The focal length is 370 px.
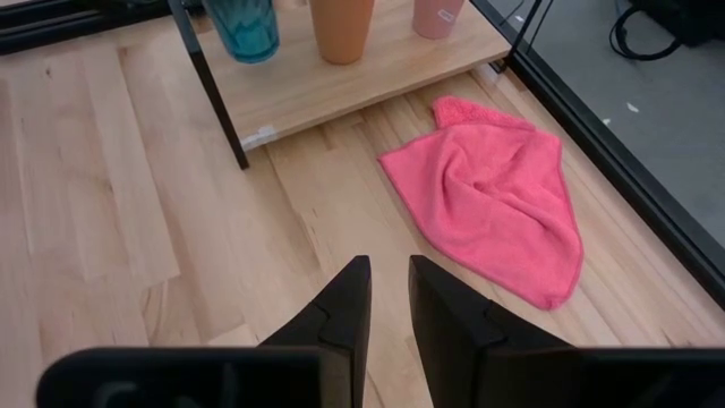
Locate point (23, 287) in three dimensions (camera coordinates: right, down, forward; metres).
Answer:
(-0.351, 0.083, 0.379)

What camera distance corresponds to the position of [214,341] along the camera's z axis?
366mm

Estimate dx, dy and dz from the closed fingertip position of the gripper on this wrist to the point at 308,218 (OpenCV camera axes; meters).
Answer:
(-0.071, -0.006, 0.324)

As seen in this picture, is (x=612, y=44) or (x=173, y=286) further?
(x=612, y=44)

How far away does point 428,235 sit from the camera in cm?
42.5

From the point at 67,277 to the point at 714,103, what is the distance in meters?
2.52

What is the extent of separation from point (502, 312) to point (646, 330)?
45.1cm

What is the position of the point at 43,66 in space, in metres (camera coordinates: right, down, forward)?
(-0.446, -0.199, 0.512)

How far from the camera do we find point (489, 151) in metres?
0.47

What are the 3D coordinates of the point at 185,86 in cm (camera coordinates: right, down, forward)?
(-24.4, -16.9, 51.0)

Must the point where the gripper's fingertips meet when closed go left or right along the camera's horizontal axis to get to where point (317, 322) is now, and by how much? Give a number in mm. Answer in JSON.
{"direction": "left", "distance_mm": 18}

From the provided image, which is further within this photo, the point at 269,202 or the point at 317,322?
the point at 269,202

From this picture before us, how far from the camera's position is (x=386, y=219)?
44.0 centimetres

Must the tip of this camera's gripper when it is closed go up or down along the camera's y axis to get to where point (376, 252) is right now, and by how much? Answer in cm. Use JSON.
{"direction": "down", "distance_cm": 3.2}

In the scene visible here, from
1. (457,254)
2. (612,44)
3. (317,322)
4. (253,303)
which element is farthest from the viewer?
(612,44)

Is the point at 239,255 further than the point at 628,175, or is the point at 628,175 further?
the point at 628,175

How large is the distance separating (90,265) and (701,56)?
2.72m

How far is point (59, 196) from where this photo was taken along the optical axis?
0.43m

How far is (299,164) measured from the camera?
1.525ft

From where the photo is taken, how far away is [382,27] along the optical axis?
52.2cm

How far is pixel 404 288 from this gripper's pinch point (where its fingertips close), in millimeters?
305

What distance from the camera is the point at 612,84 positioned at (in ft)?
5.87

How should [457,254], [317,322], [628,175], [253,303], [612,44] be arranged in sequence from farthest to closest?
[612,44] → [628,175] → [457,254] → [253,303] → [317,322]

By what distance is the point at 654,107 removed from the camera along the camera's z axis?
173.6 centimetres

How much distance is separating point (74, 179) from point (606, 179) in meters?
0.67

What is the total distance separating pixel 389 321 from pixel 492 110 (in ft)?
1.02

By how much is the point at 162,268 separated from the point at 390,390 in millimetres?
272
